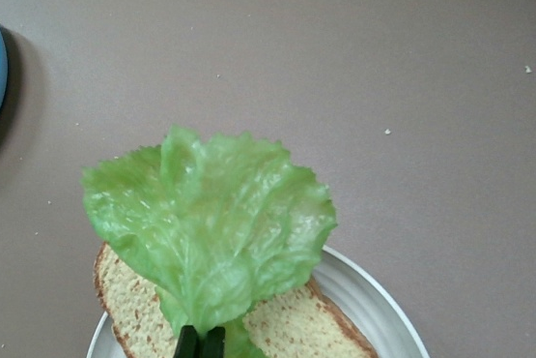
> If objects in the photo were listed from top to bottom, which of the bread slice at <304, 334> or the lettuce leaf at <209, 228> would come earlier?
The lettuce leaf
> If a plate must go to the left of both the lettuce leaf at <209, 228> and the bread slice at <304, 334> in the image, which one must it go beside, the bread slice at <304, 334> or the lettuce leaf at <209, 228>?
The lettuce leaf
